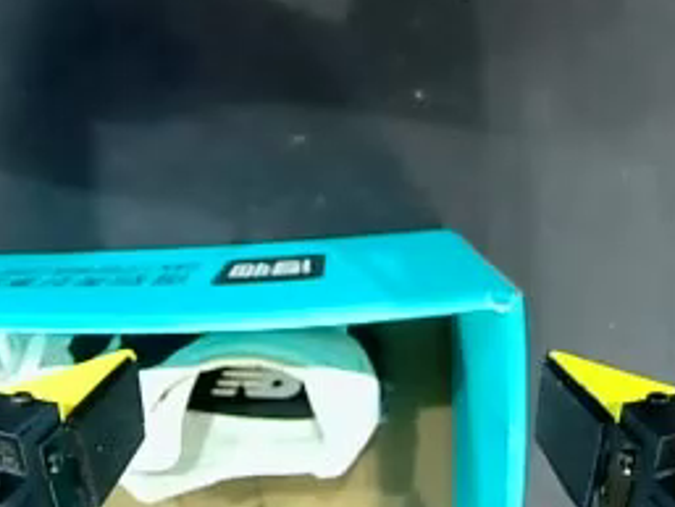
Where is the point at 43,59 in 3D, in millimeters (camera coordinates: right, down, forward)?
(-208, -128, 333)

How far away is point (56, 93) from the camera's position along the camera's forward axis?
0.338m

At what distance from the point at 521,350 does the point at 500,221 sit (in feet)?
0.484

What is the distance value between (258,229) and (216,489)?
0.688 ft

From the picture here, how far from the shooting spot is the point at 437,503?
402 millimetres

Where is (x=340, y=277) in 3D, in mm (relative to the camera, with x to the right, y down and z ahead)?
(1, 12, 271)

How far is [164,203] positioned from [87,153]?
2.55 inches

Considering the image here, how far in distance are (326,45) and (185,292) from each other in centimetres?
17.8

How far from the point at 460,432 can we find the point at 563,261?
137 millimetres

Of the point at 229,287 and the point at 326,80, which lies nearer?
the point at 229,287

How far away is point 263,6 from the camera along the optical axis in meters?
0.326

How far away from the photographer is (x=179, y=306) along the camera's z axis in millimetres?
240

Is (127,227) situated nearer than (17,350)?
No

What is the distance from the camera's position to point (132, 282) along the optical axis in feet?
0.926

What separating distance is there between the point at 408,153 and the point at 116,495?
0.354 m

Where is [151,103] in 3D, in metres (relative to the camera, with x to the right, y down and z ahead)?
(-0.123, -0.095, 0.340)

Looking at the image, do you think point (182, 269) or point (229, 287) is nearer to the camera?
point (229, 287)

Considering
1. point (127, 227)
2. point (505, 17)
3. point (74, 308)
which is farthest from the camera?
point (127, 227)

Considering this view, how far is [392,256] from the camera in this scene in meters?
0.302

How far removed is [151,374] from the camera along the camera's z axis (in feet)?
0.889

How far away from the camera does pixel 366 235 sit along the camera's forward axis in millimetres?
357

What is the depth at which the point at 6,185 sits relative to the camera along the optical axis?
353 mm

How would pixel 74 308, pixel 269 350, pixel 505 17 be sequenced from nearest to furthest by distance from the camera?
pixel 74 308
pixel 269 350
pixel 505 17
